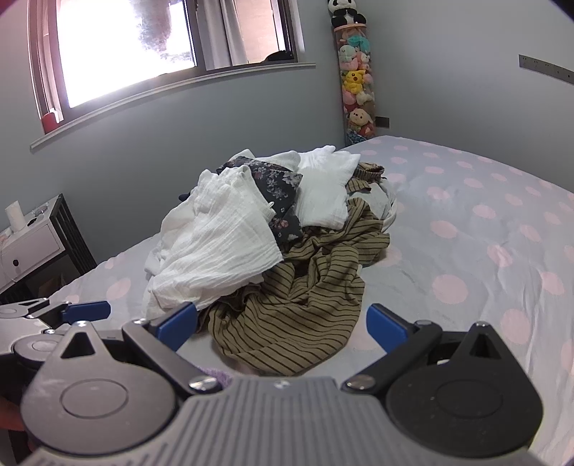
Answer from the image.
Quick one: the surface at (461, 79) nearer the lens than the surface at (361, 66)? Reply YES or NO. YES
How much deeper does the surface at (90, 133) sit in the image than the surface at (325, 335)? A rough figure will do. about 0.7 m
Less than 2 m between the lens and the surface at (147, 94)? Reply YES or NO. YES
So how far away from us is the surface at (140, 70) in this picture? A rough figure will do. about 1.2 m
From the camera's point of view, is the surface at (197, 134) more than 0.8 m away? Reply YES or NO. YES
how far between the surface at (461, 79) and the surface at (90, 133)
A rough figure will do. about 2.3 m
